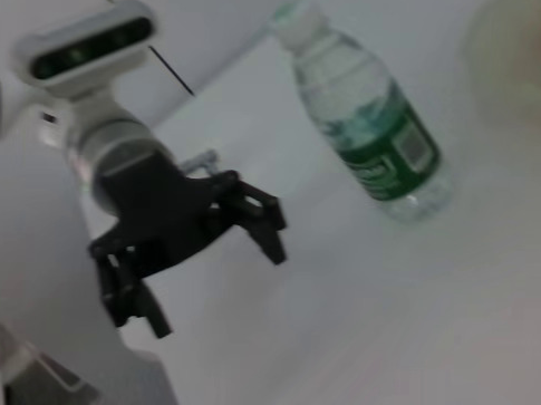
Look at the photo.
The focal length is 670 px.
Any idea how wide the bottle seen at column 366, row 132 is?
Just about 6.0 centimeters.
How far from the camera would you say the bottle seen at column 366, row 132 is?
Roughly 43.4 centimeters.
